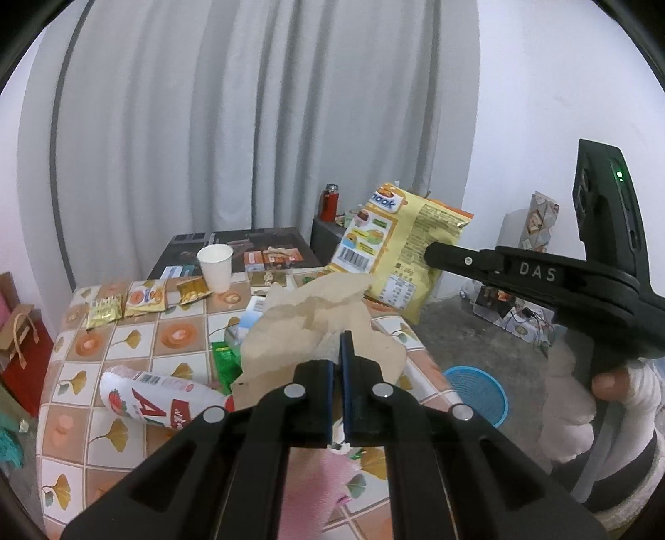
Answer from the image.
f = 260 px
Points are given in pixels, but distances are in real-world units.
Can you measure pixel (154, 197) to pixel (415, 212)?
1121mm.
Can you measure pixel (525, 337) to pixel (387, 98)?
1580mm.
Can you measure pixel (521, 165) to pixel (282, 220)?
1619mm.
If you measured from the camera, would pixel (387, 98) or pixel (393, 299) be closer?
Pixel (393, 299).
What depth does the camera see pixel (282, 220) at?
1179mm.
